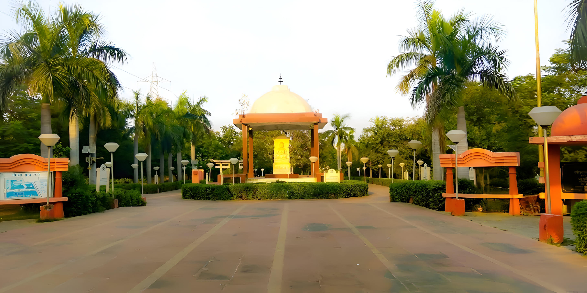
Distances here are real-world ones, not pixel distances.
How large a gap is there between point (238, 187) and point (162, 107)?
18453mm

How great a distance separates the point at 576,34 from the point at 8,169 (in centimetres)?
1770

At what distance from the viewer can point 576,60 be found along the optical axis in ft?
33.0

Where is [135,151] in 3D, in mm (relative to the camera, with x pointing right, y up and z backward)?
(-13855, -401, -35875)

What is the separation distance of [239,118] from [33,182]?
17.5 m

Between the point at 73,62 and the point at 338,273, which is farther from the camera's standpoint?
the point at 73,62

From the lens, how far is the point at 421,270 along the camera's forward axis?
275 inches

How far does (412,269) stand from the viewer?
713 centimetres

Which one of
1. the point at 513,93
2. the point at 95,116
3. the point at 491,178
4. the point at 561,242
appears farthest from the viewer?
the point at 491,178

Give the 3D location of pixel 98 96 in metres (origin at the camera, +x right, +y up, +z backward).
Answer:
(-9.53, 2.46, -20.03)

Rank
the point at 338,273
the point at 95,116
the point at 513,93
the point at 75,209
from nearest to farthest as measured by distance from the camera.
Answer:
the point at 338,273 → the point at 75,209 → the point at 513,93 → the point at 95,116

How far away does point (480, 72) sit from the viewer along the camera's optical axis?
754 inches

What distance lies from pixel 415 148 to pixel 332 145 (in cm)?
3254

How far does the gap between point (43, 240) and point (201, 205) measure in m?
10.7

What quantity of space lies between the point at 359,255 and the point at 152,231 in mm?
6301

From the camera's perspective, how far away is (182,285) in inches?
241

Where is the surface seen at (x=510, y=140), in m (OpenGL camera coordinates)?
(13.14, 0.34, -24.86)

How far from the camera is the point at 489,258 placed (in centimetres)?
791

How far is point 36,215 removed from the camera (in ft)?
50.1

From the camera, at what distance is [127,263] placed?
301 inches

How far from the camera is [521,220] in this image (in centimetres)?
1324

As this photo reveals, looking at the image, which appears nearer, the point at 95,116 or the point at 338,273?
the point at 338,273

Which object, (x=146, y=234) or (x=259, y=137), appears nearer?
(x=146, y=234)
